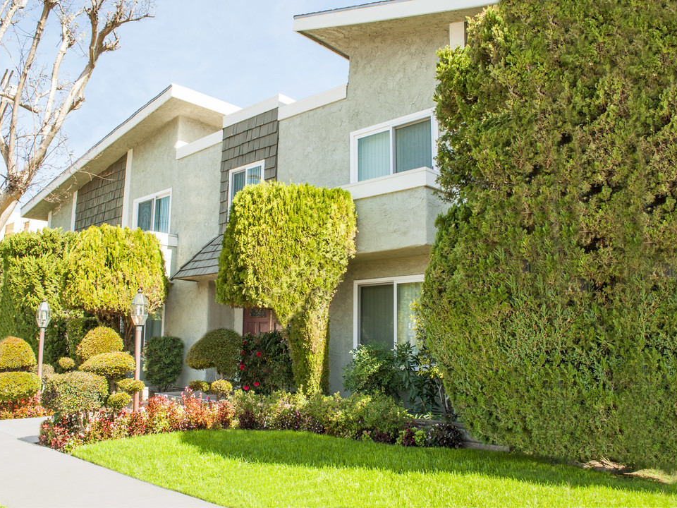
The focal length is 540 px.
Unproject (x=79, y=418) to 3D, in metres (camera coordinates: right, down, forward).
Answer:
(-3.97, 2.51, 8.13)

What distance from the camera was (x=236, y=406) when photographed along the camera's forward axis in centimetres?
912

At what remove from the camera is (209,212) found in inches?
585

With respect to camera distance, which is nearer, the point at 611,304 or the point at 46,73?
the point at 611,304

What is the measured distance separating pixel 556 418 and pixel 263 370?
22.5 feet

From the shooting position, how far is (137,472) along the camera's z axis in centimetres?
631

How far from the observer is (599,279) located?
5701 millimetres

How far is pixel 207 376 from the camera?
1373 cm

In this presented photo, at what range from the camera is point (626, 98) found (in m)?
5.79

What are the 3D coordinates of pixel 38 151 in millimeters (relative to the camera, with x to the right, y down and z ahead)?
(-6008, -2054, 10616)

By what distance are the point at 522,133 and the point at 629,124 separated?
1.08 m

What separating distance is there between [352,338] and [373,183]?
10.7ft

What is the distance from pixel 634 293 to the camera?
555cm

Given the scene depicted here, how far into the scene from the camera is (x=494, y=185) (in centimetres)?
643

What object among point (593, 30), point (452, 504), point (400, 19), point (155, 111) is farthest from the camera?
point (155, 111)

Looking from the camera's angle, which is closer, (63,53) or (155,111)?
(63,53)

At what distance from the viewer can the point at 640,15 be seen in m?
5.81

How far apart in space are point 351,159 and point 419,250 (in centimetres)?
280

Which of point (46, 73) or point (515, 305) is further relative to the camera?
point (46, 73)

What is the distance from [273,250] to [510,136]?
15.3 feet

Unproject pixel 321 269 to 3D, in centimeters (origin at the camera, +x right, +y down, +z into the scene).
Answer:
(-32, 29, 968)

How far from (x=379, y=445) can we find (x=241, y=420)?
9.17ft

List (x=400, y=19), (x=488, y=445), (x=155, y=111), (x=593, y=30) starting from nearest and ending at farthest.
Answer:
(x=593, y=30) → (x=488, y=445) → (x=400, y=19) → (x=155, y=111)
